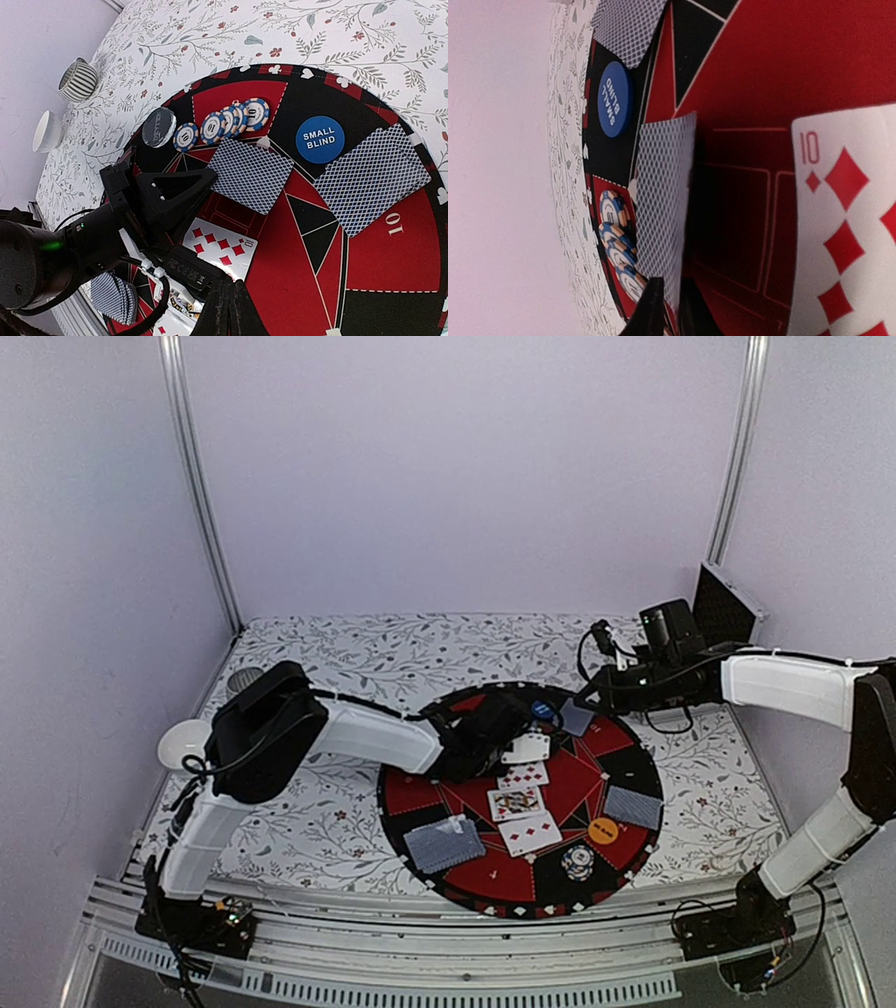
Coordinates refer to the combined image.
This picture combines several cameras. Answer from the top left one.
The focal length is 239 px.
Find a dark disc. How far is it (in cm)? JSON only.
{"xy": [160, 127], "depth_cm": 32.4}
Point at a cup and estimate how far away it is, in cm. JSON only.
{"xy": [77, 79], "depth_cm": 45.6}
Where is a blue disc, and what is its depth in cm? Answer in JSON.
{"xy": [320, 139], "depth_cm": 21.4}
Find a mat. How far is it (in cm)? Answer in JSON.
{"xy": [392, 273], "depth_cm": 15.3}
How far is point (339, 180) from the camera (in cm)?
19.6
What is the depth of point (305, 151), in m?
0.22
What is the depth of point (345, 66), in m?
0.22
